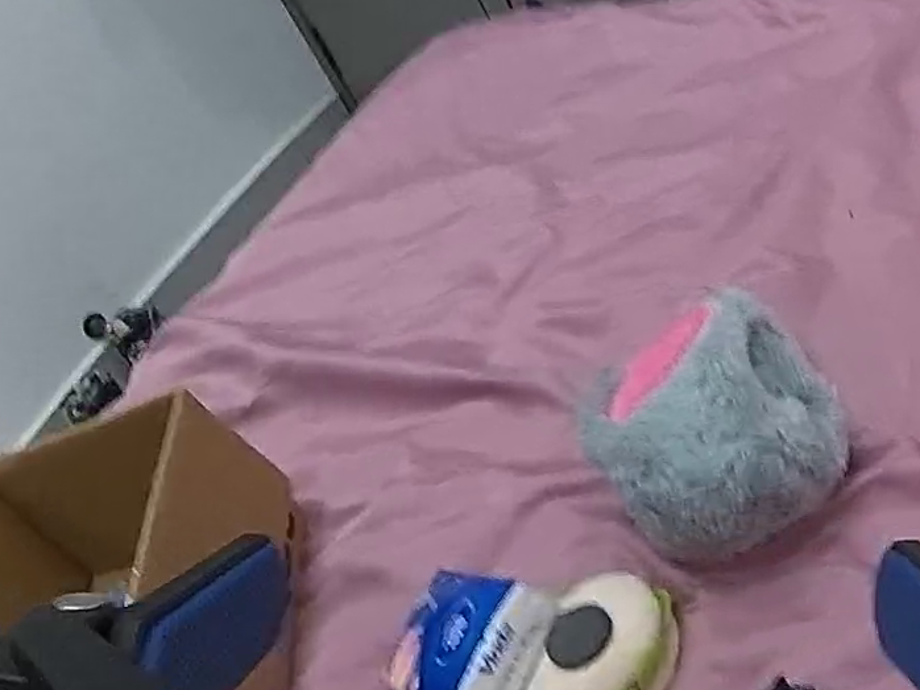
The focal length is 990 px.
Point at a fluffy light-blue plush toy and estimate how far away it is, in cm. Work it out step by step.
Position in the image: (721, 438)
Opposite edges: (645, 349), (789, 524)
Size in pixels = √((789 − 645)² + (524 − 349)²) = 227 px
Actual size ≈ 7.4 cm
Distance from the camera = focal length × actual size / size in pixels = 990 × 7.4 / 227 = 32.3 cm
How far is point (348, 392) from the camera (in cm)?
49.6
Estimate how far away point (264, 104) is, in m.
1.701
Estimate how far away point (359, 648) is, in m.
0.377
